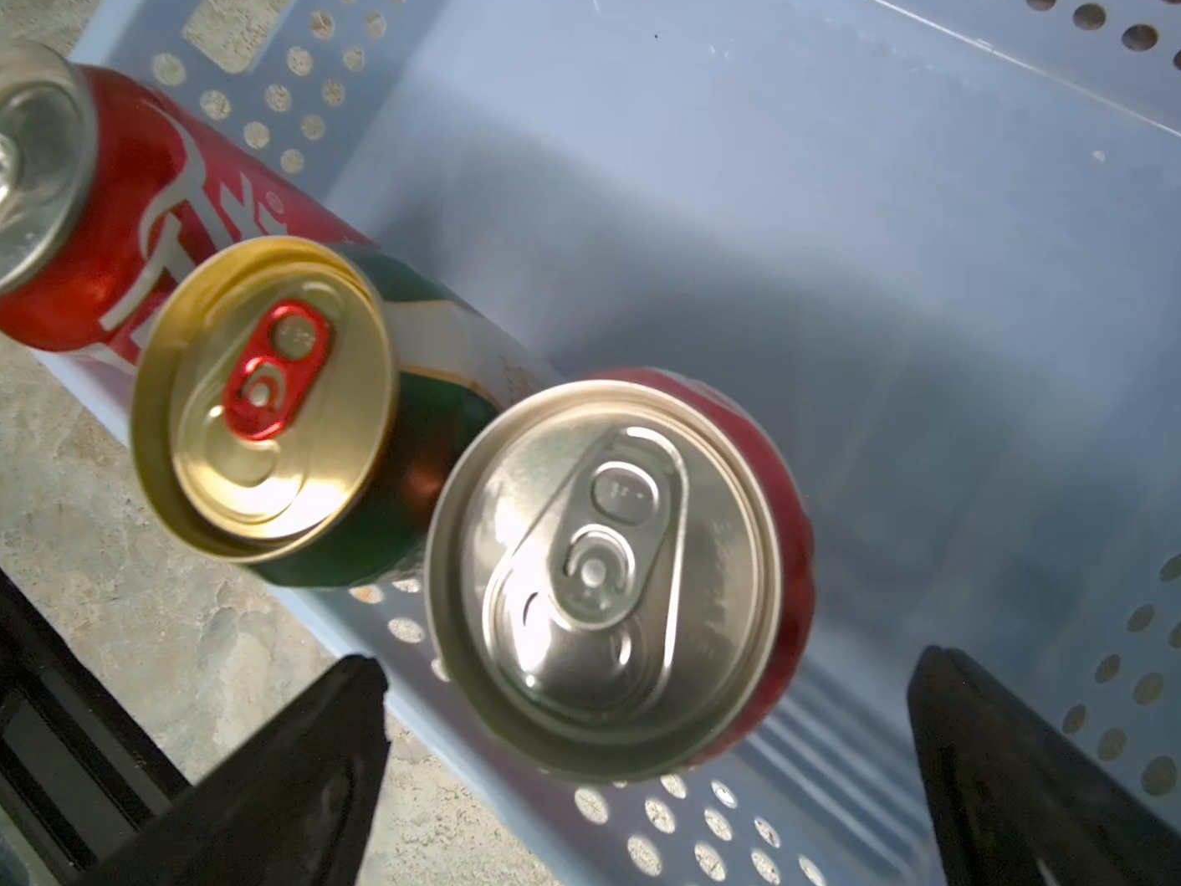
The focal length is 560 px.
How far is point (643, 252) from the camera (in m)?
0.209
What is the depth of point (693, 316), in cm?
20.1
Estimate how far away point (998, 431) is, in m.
0.176
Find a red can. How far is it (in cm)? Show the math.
Pixel: (68, 195)
Edges: (35, 347), (182, 110)
Span in the image = √((182 - 35)² + (347 - 110)²) = 279 px
True span ≈ 6.1 cm
Depth = focal length · true span / span in the image = 560 · 6.1 / 279 = 12.2 cm
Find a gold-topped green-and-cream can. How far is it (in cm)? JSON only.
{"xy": [324, 376], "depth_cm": 10.5}
